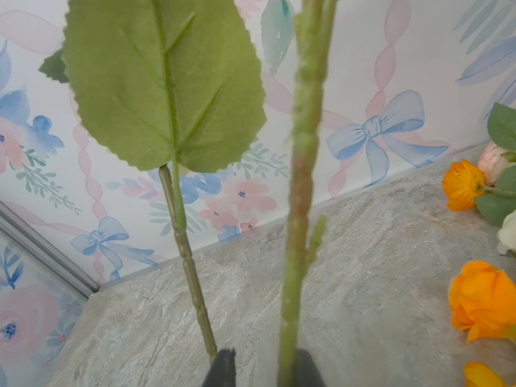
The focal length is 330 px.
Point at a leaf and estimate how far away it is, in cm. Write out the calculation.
Location: (158, 51)
Endpoints: (66, 66), (234, 5)
Span in pixels = sqrt((234 - 66)**2 + (66 - 5)**2) = 179 px
Real span ~ 6.3 cm
Distance = focal length * real span / span in pixels = 330 * 6.3 / 179 = 11.6 cm
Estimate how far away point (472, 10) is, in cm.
39.5
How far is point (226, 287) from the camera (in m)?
0.519
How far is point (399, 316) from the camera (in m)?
0.350
